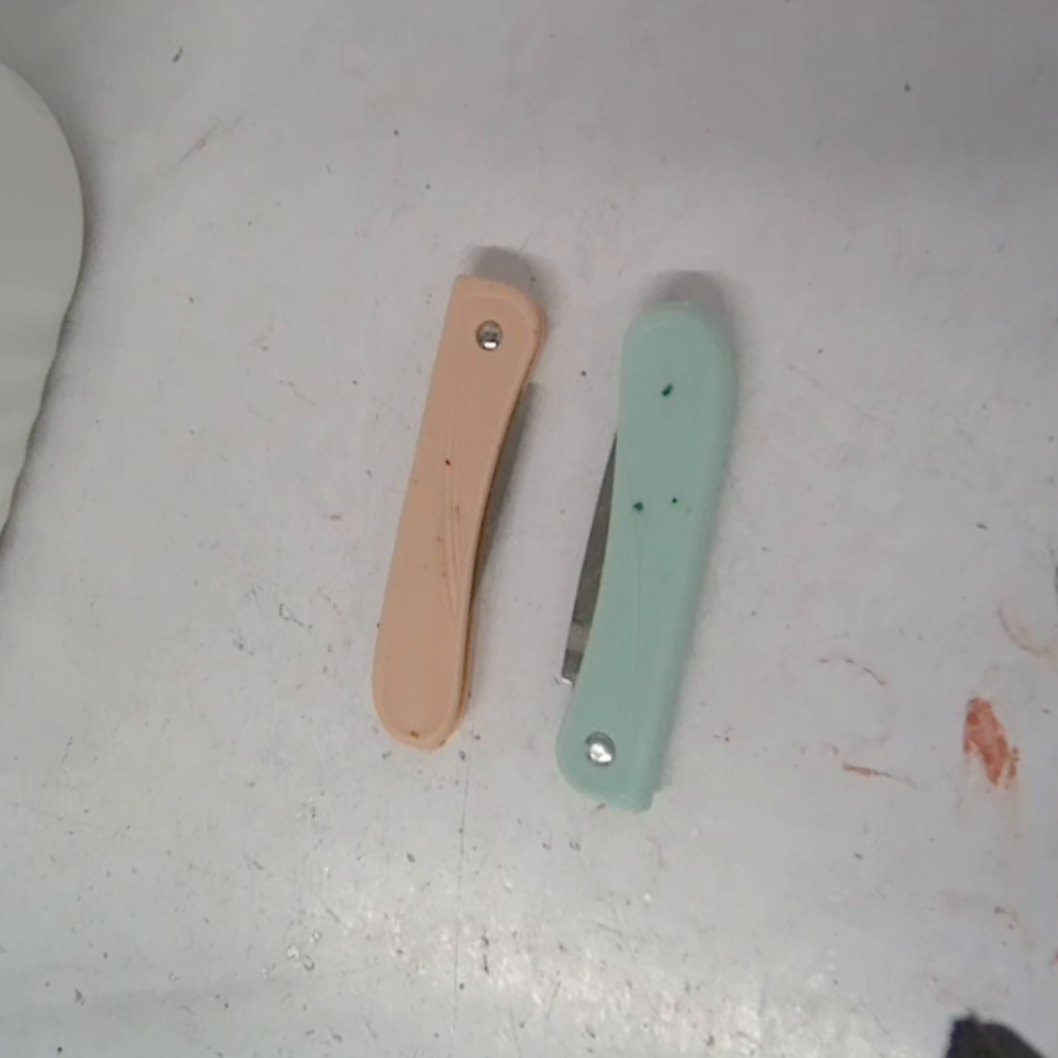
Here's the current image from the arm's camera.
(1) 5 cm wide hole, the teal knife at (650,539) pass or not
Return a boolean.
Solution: True
